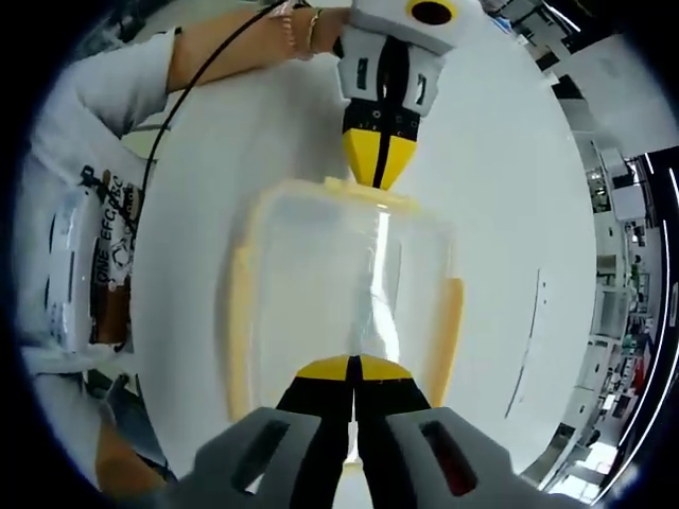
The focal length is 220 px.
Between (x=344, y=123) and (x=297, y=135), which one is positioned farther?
(x=297, y=135)

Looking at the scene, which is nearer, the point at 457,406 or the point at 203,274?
the point at 203,274

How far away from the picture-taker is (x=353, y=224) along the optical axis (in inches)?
8.33

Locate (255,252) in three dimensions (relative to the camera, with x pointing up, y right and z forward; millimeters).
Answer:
(5, -86, 186)

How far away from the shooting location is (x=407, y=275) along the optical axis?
0.224 m

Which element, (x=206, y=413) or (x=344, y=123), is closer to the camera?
(x=344, y=123)

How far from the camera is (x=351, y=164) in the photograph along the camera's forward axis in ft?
0.475

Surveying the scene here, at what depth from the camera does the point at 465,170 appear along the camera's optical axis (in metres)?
0.258

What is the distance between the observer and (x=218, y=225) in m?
0.178

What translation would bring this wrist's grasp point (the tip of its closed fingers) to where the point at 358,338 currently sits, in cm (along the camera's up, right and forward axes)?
(-2.2, -0.5, 7.9)

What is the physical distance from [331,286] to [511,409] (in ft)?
1.446

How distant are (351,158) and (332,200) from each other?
0.227 ft

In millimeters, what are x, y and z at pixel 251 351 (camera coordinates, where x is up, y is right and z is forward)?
(-86, -92, 180)

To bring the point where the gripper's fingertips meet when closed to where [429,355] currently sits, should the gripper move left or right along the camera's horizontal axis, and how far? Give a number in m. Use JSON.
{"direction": "right", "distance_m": 0.076}

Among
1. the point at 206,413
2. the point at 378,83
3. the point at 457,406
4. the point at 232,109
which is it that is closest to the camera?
the point at 378,83

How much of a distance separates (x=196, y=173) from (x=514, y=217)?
0.425 meters

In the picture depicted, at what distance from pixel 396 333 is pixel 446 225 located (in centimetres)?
13.3

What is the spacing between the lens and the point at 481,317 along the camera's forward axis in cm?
25.2

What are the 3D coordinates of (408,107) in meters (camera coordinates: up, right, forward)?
(0.110, 0.042, 0.133)

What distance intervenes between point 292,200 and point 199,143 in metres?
0.126

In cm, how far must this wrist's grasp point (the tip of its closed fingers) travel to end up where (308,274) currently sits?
9.6

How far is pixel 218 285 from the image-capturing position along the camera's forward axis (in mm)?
175

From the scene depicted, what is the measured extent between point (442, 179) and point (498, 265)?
0.142 meters

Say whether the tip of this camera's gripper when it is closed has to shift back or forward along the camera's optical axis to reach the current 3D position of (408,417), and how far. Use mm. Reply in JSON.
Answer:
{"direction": "back", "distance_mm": 70}

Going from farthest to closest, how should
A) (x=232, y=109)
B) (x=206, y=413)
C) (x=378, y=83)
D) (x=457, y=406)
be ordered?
(x=457, y=406) > (x=232, y=109) > (x=206, y=413) > (x=378, y=83)

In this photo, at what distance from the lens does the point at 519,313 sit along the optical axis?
0.278 metres

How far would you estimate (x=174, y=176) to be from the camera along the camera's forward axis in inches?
6.45
